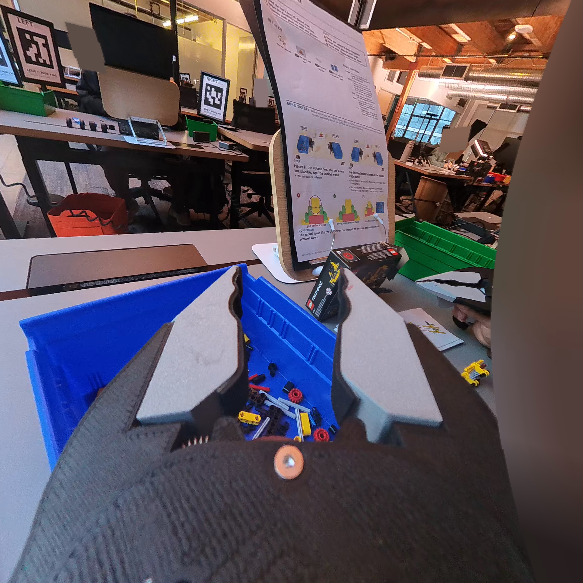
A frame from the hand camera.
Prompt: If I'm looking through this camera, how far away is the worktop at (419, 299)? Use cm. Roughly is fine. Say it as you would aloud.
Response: Fifty-six centimetres.

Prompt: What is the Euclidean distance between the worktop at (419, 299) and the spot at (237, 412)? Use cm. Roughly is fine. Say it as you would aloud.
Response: Fifty-seven centimetres.

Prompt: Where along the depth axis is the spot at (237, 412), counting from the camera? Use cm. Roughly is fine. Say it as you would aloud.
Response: Eight centimetres.

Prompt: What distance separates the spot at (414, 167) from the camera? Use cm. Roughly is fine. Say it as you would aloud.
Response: Two hundred ninety-nine centimetres.

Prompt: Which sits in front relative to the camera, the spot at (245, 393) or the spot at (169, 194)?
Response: The spot at (245, 393).

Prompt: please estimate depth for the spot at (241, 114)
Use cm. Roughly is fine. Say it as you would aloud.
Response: Two hundred fifteen centimetres.

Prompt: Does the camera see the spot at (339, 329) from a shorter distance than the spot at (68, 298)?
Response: Yes.

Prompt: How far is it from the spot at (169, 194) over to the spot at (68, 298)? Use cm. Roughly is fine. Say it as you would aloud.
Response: Two hundred forty-one centimetres.

